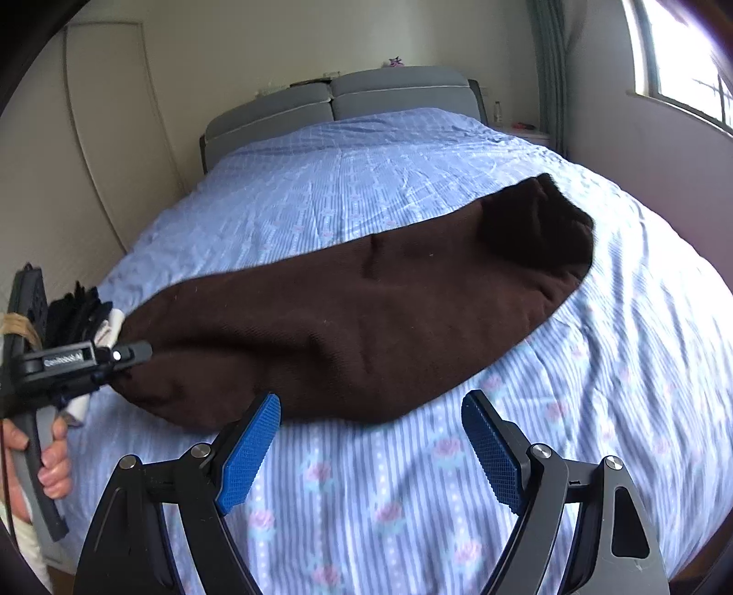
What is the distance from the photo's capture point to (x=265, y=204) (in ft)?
2.02

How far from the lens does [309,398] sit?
217 mm

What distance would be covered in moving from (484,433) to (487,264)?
0.814 ft

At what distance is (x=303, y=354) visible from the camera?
0.741 ft

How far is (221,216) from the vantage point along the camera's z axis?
64.7cm

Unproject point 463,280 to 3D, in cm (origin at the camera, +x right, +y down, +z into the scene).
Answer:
(9.9, -3.6, 28.4)

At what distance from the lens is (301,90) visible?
1340 millimetres

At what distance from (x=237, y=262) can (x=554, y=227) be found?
47.7cm

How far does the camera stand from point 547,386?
0.702ft

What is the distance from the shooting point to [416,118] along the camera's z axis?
116.5 centimetres

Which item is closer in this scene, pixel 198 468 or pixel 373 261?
pixel 198 468

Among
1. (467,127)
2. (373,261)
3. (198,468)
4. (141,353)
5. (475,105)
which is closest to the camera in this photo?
(198,468)

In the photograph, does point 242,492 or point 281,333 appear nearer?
point 242,492

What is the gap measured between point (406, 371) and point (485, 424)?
130mm

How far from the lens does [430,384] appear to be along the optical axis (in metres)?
0.22

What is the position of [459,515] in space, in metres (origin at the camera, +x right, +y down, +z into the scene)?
(0.066, 0.147, 0.160)

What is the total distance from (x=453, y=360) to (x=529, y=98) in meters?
2.41
